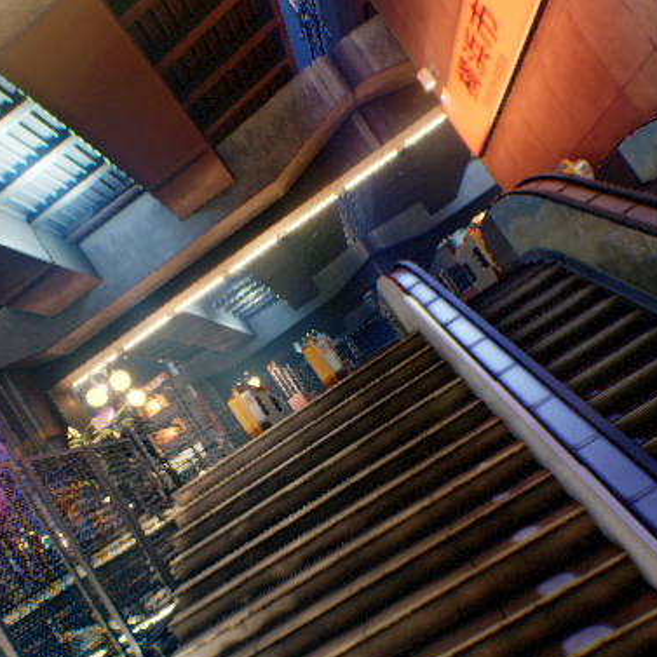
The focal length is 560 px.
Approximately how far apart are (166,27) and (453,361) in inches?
467

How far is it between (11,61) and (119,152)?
3771mm

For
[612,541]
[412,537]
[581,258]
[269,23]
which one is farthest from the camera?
[269,23]

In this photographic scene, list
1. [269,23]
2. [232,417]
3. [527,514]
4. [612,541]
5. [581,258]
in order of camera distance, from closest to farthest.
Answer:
[612,541] < [527,514] < [581,258] < [269,23] < [232,417]

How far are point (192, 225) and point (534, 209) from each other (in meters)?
13.1

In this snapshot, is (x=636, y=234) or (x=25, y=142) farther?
(x=25, y=142)

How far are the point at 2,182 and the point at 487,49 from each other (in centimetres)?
1154

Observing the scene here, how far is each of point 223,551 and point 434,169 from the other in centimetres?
2945

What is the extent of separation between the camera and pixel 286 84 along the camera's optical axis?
1928 cm

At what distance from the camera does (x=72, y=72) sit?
10.8 metres

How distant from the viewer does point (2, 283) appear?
15005mm

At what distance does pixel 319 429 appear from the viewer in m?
6.90

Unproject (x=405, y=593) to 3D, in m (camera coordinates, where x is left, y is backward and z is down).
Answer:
(-0.64, -4.47, 2.25)

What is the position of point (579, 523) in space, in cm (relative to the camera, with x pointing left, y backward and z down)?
(-189, -414, 149)

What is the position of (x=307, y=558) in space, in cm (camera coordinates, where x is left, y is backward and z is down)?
(21, -536, 234)

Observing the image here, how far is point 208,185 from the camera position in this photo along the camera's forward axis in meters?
17.5

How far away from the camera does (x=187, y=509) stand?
6.97m

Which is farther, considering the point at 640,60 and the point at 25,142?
the point at 25,142

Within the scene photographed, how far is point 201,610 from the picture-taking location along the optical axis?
5409 millimetres

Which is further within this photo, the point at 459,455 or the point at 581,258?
the point at 581,258

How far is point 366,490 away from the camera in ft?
18.7

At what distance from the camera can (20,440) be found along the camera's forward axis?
60.4ft

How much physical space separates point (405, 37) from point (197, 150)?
595 cm
